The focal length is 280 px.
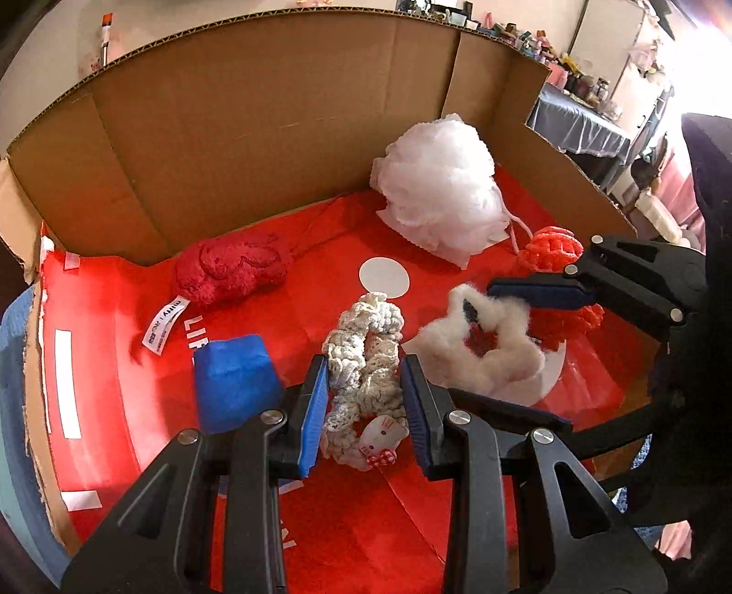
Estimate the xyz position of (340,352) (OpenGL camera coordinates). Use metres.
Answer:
(-0.010, -0.025, -0.115)

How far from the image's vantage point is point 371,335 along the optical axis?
0.428ft

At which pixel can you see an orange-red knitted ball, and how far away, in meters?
(554,247), 0.130 meters

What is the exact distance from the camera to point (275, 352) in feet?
0.456

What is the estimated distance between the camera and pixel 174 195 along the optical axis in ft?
0.429

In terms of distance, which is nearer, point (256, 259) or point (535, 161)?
point (256, 259)

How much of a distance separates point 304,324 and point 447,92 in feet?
0.601

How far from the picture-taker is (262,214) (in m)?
0.180

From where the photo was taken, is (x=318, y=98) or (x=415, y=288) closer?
(x=318, y=98)

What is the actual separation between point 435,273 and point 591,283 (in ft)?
0.322

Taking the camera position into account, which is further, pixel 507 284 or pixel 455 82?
pixel 455 82

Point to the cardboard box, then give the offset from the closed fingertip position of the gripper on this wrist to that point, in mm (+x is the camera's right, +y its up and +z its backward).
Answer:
[256,114], offset (-56, 128, 10)

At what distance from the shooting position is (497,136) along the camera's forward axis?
0.204 metres

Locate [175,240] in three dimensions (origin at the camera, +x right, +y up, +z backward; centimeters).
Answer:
(-12.4, 3.4, -15.4)

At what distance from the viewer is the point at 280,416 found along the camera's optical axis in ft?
0.254

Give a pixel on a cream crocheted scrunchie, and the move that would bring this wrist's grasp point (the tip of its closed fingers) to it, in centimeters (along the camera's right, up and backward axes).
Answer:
(362, 361), offset (0.0, 0.5, 1.4)

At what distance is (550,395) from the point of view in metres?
0.140

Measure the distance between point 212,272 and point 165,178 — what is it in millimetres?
63

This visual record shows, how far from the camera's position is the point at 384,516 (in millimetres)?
101

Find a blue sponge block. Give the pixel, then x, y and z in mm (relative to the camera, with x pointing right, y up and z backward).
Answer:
[234, 379], at (-59, -40, -115)

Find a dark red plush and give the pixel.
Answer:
(229, 270)

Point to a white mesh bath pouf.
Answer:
(439,201)

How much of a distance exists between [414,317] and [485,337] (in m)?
0.042
